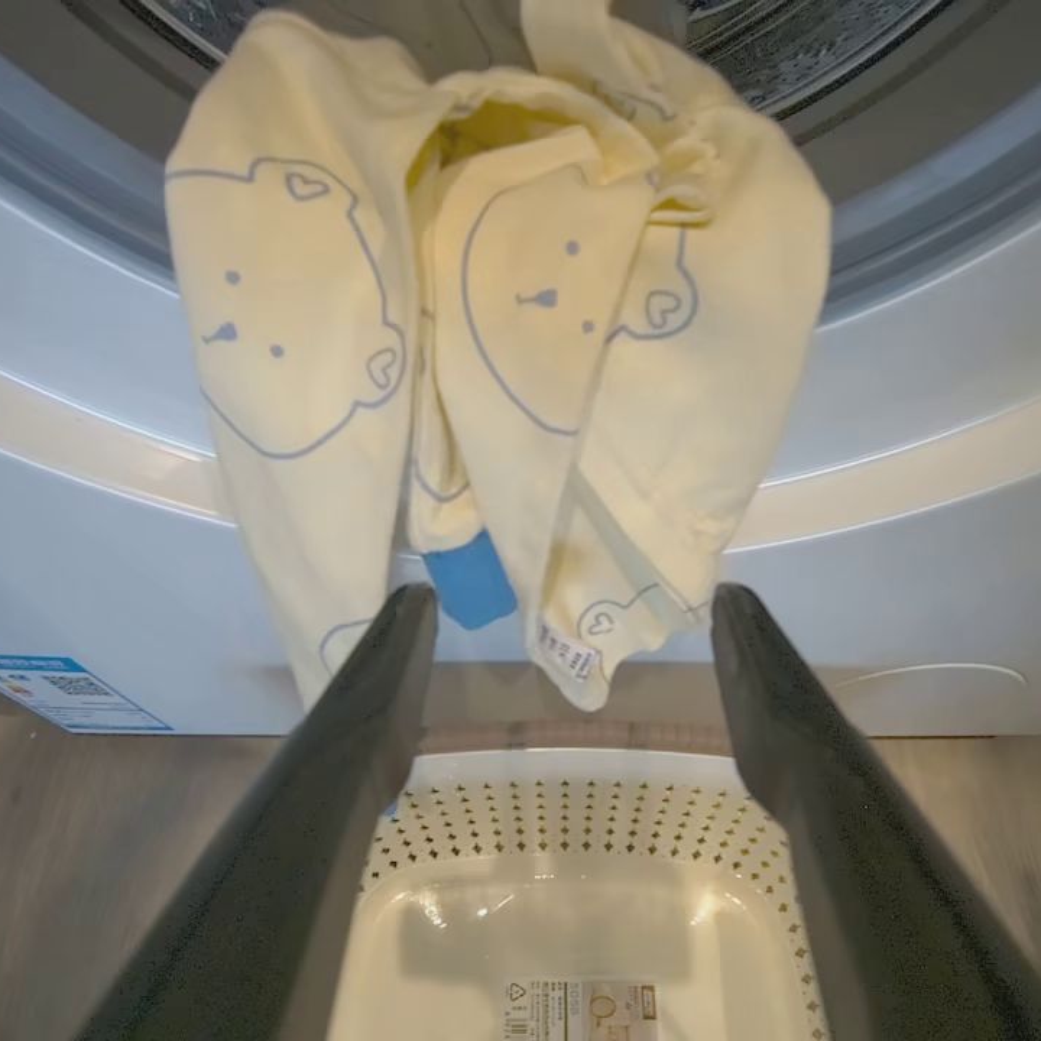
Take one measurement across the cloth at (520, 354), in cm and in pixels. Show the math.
Real size ≈ 14.5 cm
Edge pixels: (195, 354), (803, 354)
Apparent size = 803 - 195 = 608 px
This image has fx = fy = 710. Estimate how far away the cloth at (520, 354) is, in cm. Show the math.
Distance from the camera = focal length * real size / apparent size = 710 * 14.5 / 608 = 16.9 cm
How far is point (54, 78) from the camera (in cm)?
14.4
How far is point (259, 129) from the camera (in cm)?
15.9
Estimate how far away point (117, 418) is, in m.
0.21
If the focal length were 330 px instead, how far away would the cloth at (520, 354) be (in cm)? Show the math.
Distance from the camera = focal length * real size / apparent size = 330 * 14.5 / 608 = 7.9 cm
